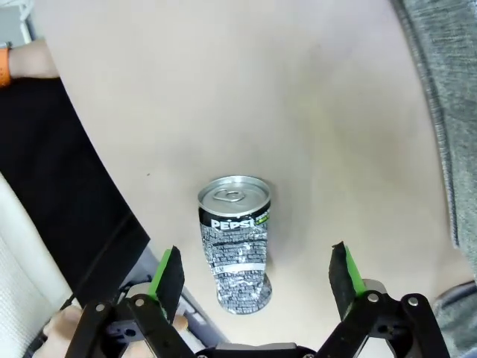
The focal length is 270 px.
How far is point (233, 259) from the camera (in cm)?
18.2
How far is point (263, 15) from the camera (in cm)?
14.6
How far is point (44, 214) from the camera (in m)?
0.242
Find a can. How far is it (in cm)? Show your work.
Location: (234, 203)
Endpoints: (203, 245), (266, 244)
Size in the image = sqrt((266 - 203)^2 + (245 - 244)^2) = 63 px
Real size: about 4.3 cm
Distance = focal length * real size / size in the image = 270 * 4.3 / 63 = 18.4 cm
